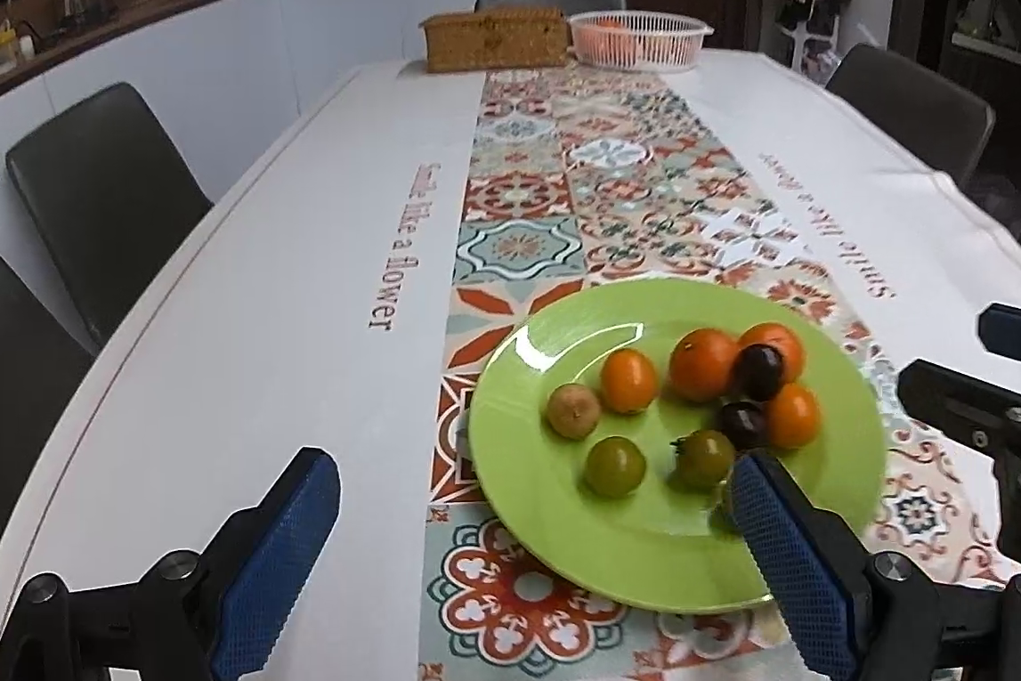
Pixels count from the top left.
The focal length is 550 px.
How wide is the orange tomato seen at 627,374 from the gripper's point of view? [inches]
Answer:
1.2 inches
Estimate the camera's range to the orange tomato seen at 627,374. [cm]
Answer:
27.5 centimeters
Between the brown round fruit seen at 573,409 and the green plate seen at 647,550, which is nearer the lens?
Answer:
The green plate
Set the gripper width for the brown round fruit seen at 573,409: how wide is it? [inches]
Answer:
1.0 inches
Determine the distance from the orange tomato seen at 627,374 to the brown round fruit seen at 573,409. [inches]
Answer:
1.4 inches
